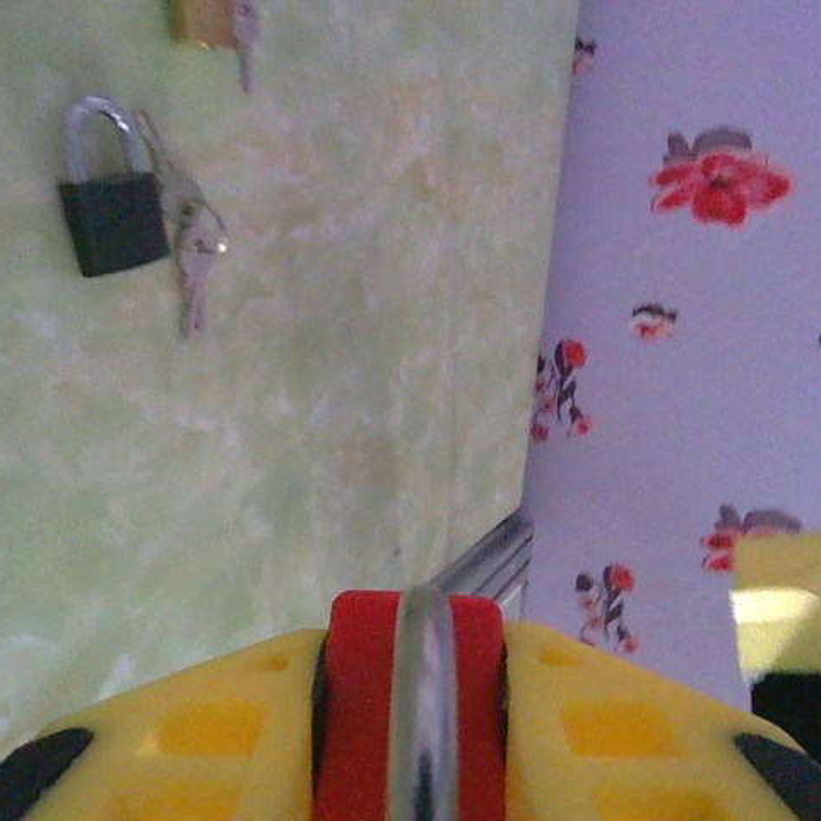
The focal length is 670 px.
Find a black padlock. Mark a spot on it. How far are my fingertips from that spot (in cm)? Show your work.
Where the fingertips would meet: pixel (407, 620), depth ~ 9.5 cm
Black padlock: pixel (113, 212), depth ~ 20.5 cm
Forward = object depth - fingertip depth = 20.5 - 9.5 = 11.0 cm
Right of the fingertips ~ -8.9 cm
Down from the fingertips ~ -9.0 cm
Distance = sqrt(forward**2 + right**2 + down**2) = sqrt(11.0**2 + (-8.9)**2 + (-9.0)**2) = 16.8 cm
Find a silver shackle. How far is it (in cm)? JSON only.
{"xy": [425, 654], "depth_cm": 6.5}
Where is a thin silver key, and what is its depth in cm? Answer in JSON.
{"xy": [247, 43], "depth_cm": 25.4}
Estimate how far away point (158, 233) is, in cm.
22.2
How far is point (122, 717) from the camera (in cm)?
6.5
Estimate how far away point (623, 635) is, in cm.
72.8
